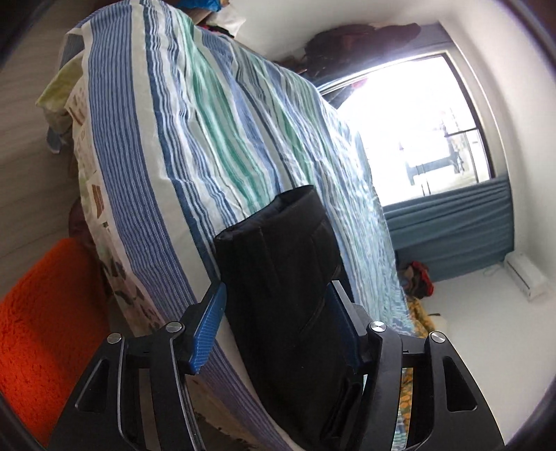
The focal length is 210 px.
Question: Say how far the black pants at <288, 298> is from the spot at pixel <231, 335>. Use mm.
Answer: Close to 52 mm.

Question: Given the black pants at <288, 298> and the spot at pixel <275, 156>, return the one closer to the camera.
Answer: The nearer one is the black pants at <288, 298>.

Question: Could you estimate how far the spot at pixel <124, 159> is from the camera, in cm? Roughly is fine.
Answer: It's about 11 cm away.

